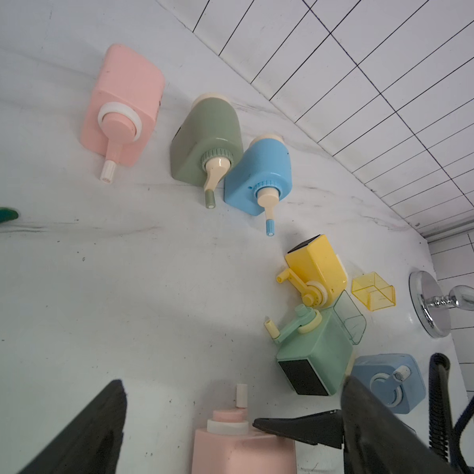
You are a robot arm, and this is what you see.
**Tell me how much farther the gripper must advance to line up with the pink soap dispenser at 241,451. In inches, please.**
1.9

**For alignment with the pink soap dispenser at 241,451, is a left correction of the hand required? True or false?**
false

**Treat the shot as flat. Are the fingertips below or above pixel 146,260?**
below

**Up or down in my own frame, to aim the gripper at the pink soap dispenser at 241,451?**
down

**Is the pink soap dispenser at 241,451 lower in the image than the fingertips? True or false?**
true

